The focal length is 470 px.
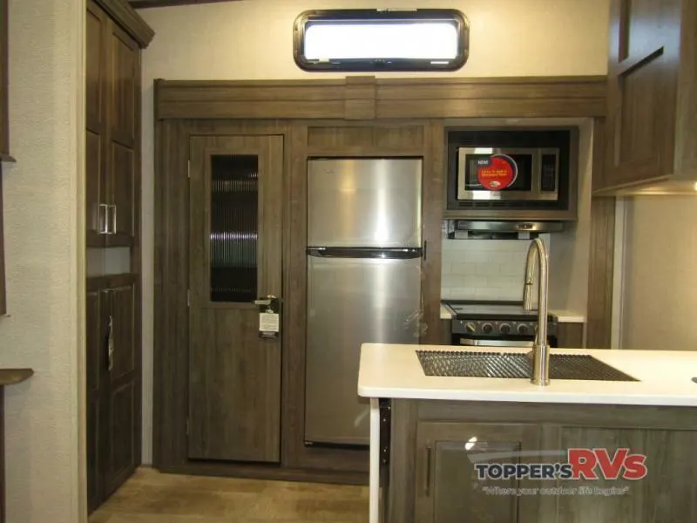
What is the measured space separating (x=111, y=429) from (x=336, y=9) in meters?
2.66

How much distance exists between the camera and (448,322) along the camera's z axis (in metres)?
2.77

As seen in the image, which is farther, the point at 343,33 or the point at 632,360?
the point at 343,33

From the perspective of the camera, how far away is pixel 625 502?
4.71 feet

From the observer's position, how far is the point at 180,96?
271 centimetres

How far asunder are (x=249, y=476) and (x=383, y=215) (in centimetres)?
171

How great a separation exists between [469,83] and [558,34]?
647mm

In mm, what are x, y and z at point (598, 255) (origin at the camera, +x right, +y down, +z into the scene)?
(1434, -32, 2695)

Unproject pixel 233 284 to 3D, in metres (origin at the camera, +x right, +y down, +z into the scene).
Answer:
(-0.67, 0.13, 2.74)

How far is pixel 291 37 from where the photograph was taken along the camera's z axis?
278 centimetres

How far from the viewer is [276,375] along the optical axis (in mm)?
2738

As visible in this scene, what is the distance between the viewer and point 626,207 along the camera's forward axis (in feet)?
8.82

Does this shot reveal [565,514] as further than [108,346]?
No

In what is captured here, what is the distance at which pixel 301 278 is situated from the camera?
2.71 m

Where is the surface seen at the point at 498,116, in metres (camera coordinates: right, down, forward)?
(0.84, -0.81, 2.63)

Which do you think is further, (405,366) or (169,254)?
(169,254)

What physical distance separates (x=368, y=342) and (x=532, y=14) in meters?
2.13

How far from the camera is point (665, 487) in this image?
142 centimetres

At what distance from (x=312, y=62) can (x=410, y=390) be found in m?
2.12

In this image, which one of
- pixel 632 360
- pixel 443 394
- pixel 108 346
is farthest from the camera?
pixel 108 346

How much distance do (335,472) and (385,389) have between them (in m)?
1.63

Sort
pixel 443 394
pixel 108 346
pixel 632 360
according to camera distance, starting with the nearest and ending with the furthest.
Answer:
pixel 443 394 → pixel 632 360 → pixel 108 346

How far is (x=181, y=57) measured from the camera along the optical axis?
2.81 m
